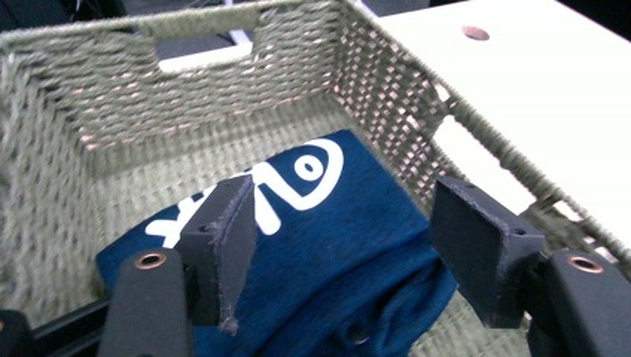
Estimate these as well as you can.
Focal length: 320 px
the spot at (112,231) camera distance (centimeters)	25.3
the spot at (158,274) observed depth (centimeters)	6.3
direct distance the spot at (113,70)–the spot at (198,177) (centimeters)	10.6
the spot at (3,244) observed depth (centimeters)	13.5
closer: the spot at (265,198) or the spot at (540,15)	spot at (265,198)
